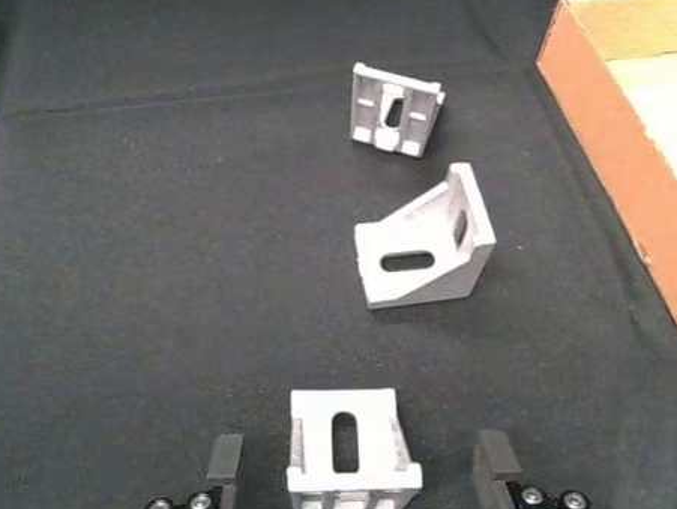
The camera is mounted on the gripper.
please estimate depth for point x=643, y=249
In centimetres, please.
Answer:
24.3
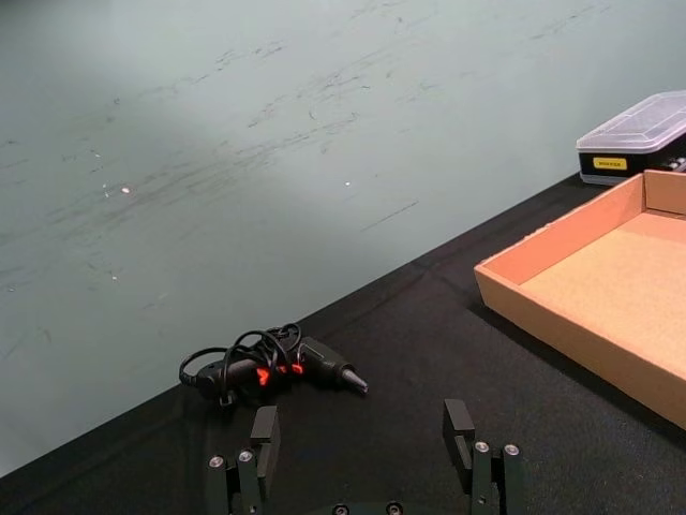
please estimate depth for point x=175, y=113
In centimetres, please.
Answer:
61.2
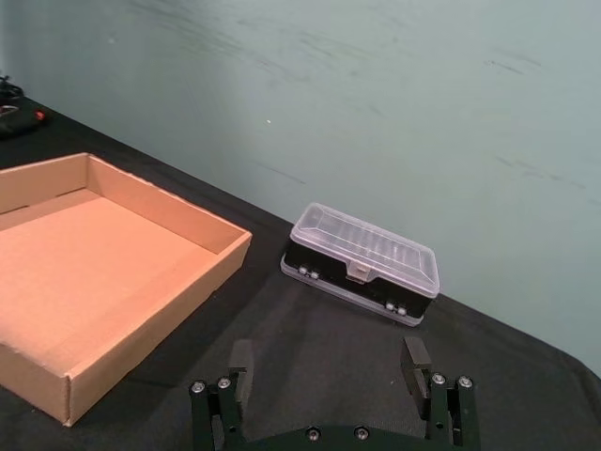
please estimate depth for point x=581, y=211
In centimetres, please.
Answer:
59.2
